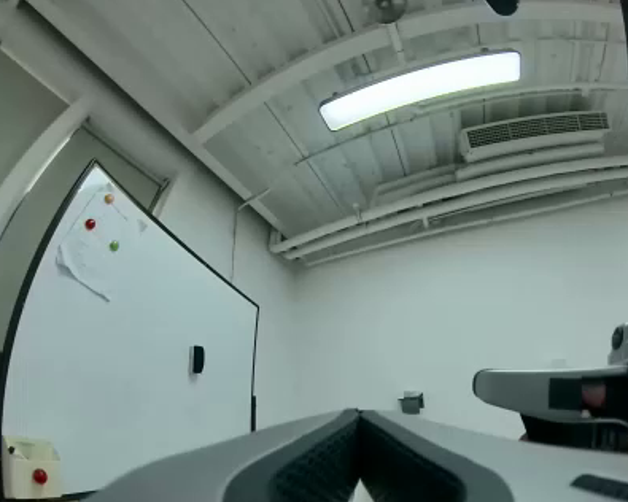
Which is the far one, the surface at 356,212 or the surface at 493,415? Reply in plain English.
The surface at 356,212 is deeper.

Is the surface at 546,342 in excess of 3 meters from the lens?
No

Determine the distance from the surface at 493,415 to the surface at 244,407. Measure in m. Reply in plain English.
Roughly 1.70 meters in a straight line.

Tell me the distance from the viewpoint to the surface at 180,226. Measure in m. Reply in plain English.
1.65 meters.

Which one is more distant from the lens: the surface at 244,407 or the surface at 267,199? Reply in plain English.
Looks like the surface at 267,199.

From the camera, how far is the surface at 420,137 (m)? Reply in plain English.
It's roughly 1.77 meters from the lens.

